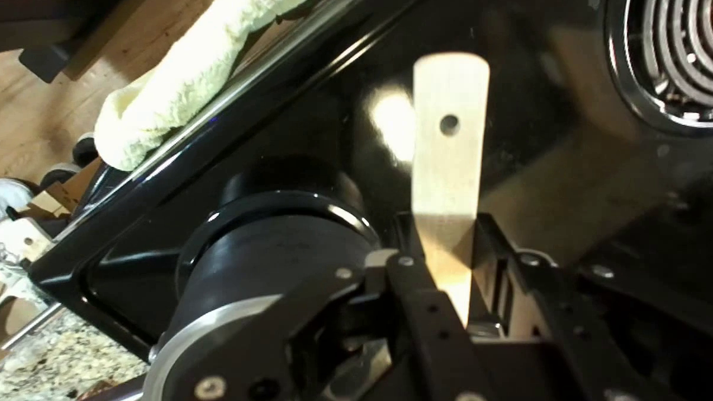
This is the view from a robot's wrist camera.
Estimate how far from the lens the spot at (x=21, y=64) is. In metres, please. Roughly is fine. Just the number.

1.13

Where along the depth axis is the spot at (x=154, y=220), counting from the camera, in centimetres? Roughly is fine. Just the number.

36

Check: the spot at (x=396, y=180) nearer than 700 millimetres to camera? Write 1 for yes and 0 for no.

1

